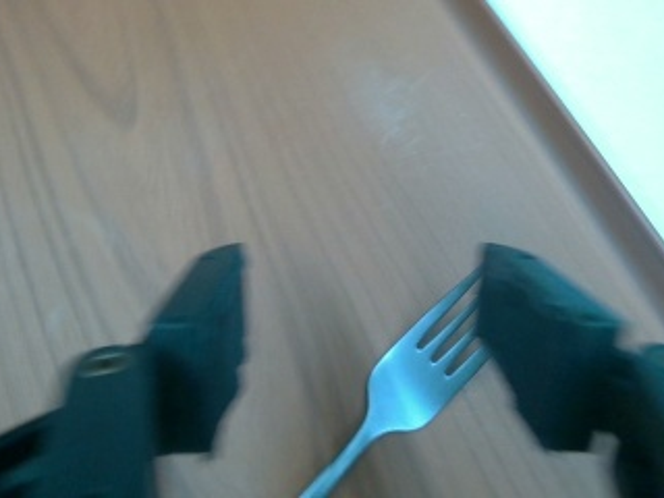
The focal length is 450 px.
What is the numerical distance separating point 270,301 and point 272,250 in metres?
0.019

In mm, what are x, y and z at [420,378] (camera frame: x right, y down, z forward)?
(28, 42, 147)

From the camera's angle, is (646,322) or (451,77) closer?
(646,322)

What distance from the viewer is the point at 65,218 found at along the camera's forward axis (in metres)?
0.161

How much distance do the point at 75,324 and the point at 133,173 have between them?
5.8 cm

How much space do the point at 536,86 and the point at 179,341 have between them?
0.164 meters

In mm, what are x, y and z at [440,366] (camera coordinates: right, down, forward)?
(35, 38, 148)

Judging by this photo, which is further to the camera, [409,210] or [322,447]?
[409,210]

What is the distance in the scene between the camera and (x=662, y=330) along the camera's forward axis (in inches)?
6.01

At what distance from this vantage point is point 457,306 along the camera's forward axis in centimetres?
15.5

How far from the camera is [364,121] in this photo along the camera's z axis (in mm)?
177

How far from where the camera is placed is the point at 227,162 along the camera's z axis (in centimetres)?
17.0

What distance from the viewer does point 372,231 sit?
16.3 cm

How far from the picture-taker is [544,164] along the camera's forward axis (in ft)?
0.563

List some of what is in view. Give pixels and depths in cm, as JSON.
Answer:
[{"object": "tray", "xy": [38, 156], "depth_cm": 16.9}, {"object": "fork", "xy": [407, 382], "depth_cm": 14.6}]

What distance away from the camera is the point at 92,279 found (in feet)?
0.505
